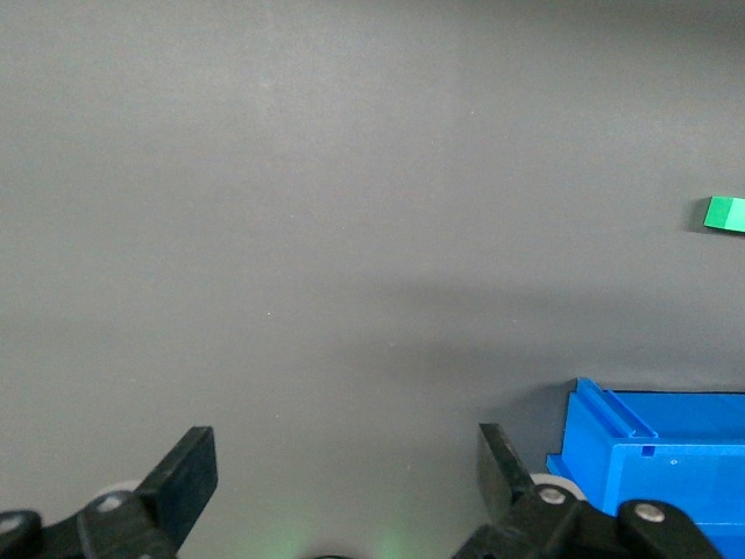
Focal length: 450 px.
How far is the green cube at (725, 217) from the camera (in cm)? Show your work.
True span ≈ 3.9 cm
Edges: (724, 230), (727, 196)
Span in the image = sqrt((727 - 724)^2 + (230 - 196)^2) = 34 px
Depth = focal length * true span / span in the image = 450 * 3.9 / 34 = 51.6 cm
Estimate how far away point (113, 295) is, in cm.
56.4
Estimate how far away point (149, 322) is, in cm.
57.3
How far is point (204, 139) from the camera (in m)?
0.516
